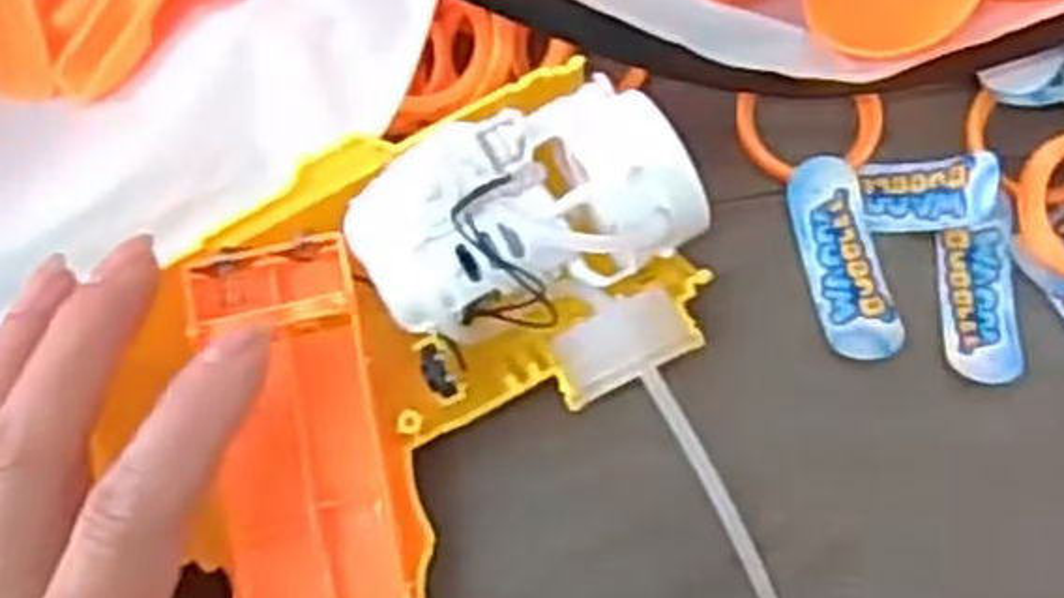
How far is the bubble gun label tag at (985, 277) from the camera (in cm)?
29.7
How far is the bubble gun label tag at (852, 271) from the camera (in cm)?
30.0
